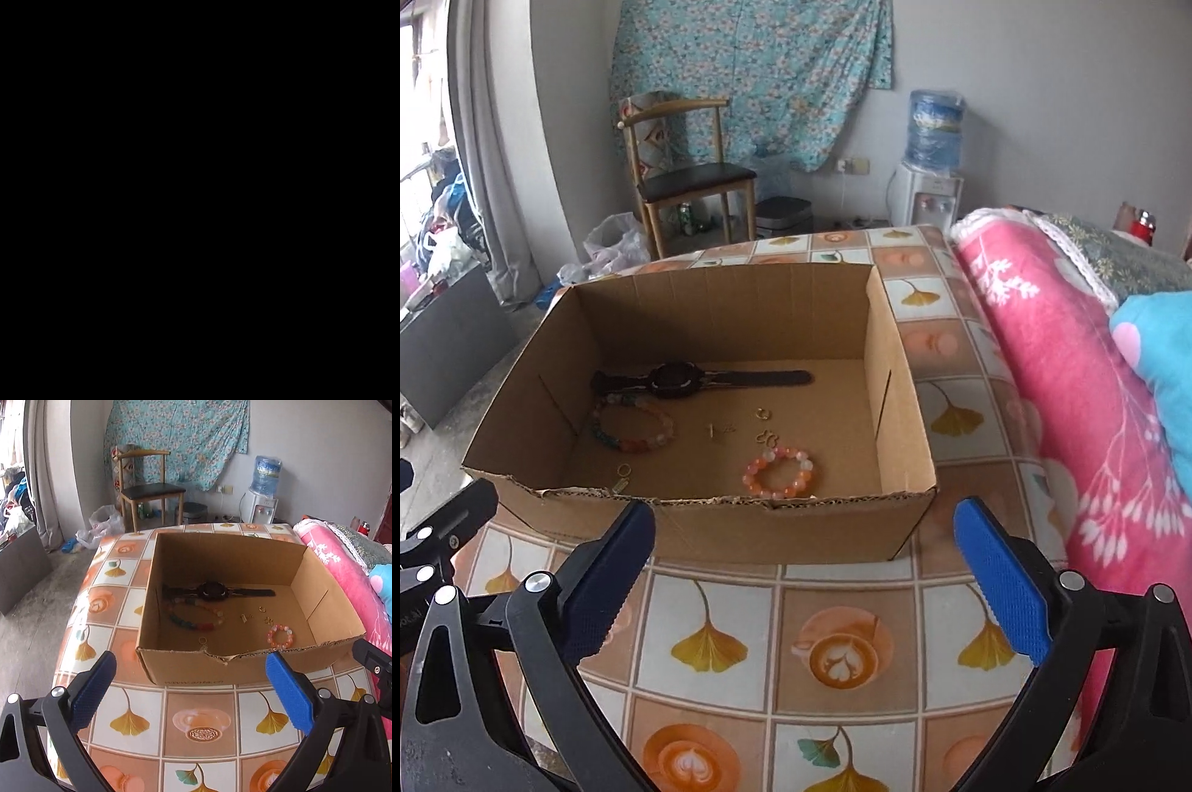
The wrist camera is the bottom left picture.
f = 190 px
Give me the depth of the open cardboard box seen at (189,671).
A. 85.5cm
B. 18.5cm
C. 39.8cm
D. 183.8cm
B
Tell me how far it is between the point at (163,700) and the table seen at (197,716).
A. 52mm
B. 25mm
A
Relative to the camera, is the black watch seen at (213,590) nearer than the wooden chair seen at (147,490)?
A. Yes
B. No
A
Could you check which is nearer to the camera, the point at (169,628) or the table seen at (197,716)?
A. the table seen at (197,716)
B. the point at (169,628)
A
